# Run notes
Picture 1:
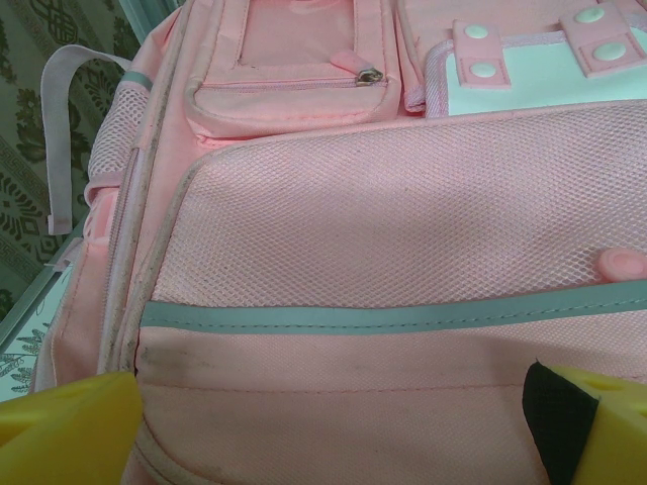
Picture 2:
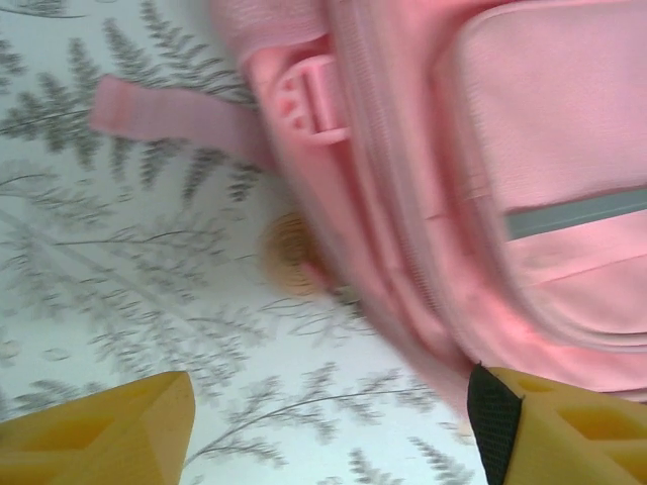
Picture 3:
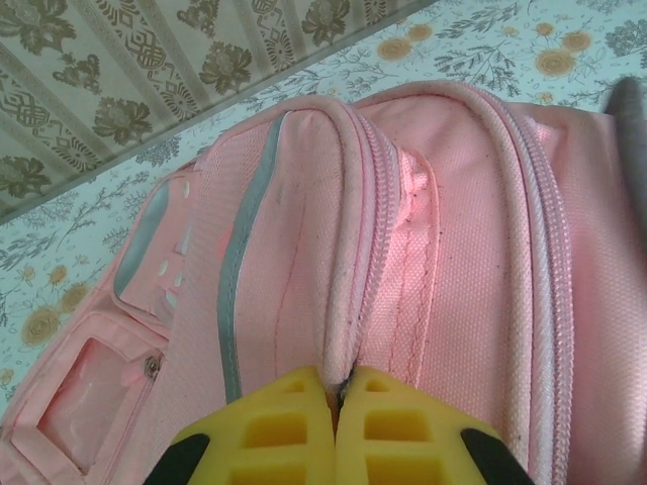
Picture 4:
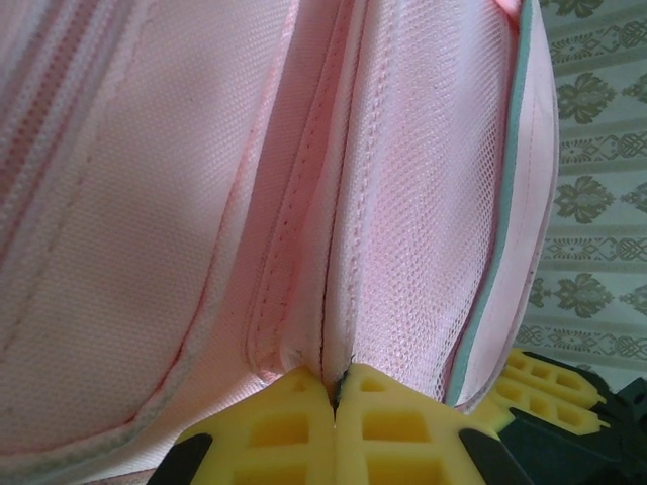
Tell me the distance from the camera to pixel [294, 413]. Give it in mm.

71

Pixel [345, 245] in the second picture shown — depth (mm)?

157

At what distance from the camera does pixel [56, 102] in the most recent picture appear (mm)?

63

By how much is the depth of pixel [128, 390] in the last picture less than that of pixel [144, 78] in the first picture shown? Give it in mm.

171

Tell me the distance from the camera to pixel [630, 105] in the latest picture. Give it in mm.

507

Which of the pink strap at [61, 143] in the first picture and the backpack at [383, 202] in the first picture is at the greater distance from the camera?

pink strap

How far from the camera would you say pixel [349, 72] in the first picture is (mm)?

214

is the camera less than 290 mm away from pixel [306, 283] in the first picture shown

Yes.

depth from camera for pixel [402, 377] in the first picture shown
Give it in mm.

133

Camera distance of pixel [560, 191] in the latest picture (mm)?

564

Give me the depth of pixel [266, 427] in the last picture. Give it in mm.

71

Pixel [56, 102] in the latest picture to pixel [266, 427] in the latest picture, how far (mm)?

65

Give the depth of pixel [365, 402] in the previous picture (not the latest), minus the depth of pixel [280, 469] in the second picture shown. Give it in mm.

-95

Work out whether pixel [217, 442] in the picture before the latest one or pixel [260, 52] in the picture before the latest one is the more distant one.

pixel [260, 52] in the picture before the latest one

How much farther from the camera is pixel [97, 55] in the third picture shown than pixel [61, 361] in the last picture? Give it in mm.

333

